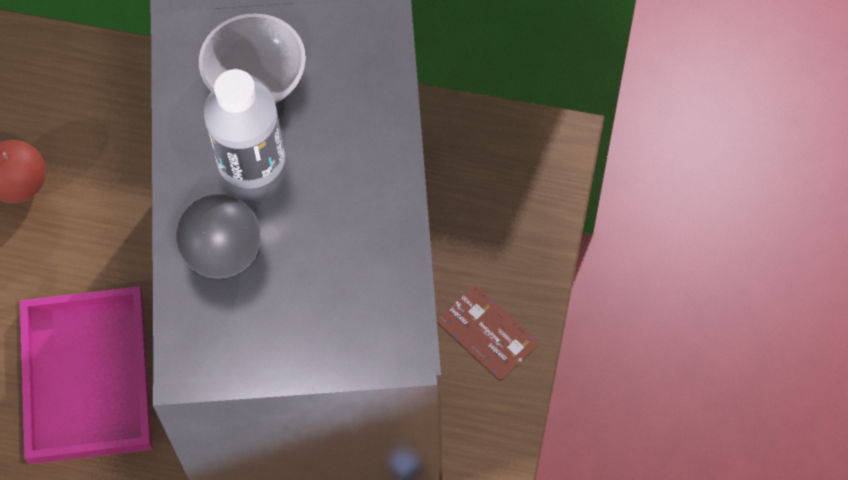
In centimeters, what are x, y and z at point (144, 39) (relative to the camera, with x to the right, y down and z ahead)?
(-29.0, -20.8, 177.9)

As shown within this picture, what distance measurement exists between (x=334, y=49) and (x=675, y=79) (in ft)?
4.61

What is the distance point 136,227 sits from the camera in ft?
5.55

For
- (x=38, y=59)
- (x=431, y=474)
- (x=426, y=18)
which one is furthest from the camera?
(x=426, y=18)

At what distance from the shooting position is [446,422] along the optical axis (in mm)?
1603

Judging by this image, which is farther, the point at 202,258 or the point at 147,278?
the point at 147,278

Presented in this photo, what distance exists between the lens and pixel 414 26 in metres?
2.20

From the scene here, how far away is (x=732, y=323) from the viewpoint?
258.5 centimetres

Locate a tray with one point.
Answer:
(85, 375)

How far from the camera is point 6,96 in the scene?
1753mm

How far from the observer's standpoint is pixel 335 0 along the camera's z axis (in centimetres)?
146.4

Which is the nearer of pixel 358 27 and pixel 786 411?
pixel 358 27

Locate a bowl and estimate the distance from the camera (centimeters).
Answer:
(254, 53), 143.8 centimeters

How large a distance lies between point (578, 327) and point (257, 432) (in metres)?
1.25

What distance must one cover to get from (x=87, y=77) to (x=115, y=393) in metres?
0.35

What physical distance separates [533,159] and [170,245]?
0.47 meters

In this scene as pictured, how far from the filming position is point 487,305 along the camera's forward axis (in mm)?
1650

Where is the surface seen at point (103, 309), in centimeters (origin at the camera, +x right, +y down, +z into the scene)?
(-30.9, 6.7, 165.1)

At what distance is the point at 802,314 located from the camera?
8.497ft
